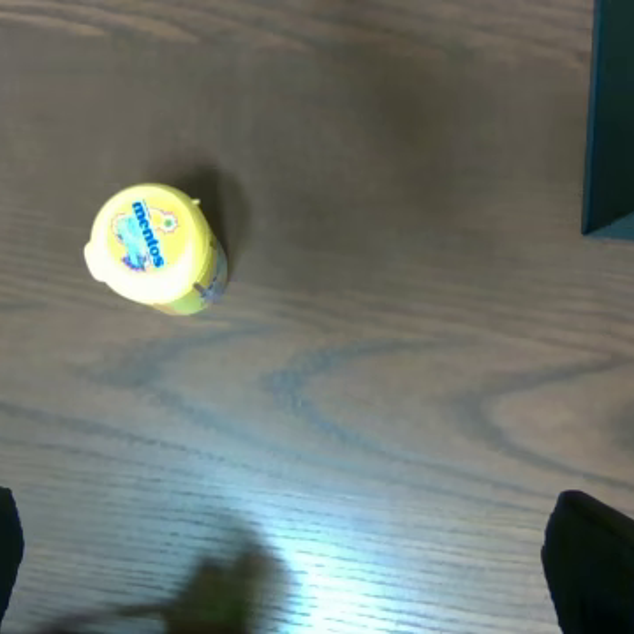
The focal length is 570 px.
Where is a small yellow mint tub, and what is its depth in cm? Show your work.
Location: (154, 249)
Endpoints: (136, 300), (188, 196)
Span in the image = sqrt((188 - 136)**2 + (300 - 196)**2) = 116 px
Physical span ~ 5.4 cm
Depth = focal length * physical span / span in the image = 570 * 5.4 / 116 = 26.5 cm
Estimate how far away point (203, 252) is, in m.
0.27
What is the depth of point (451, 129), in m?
0.36
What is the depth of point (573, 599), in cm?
8.5
